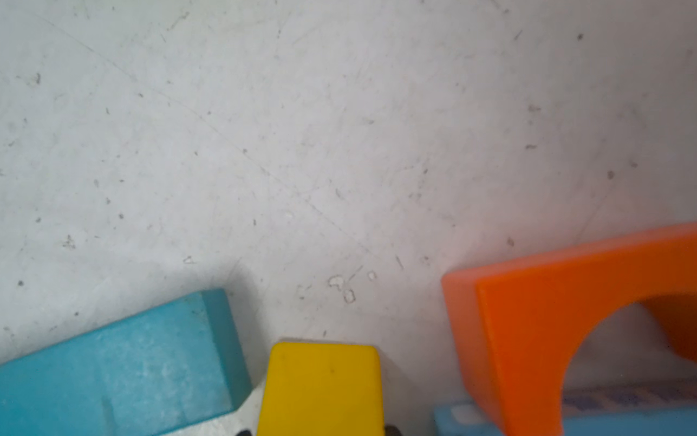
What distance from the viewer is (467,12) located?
0.350 feet

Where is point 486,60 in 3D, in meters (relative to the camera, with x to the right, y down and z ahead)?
(0.037, -0.039, 0.105)

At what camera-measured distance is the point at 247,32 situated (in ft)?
0.354

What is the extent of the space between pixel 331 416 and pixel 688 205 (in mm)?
101

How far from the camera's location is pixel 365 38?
4.20 inches

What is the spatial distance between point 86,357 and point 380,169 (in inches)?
3.55

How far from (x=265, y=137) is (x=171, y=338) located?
57mm

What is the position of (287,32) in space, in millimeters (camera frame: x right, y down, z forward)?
(-18, -50, 108)

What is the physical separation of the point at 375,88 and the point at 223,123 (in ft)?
0.146

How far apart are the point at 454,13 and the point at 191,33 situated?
7.6cm

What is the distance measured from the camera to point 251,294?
0.330 feet

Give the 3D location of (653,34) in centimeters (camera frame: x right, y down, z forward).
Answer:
(7.8, -4.3, 10.5)

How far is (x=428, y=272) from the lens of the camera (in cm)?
10.0

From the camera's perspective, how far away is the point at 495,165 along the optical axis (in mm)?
102

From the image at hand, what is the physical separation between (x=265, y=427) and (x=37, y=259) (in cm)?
8.7

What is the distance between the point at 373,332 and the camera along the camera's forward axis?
0.324ft

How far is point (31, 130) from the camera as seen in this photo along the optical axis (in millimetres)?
107

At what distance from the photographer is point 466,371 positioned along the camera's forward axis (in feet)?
0.294
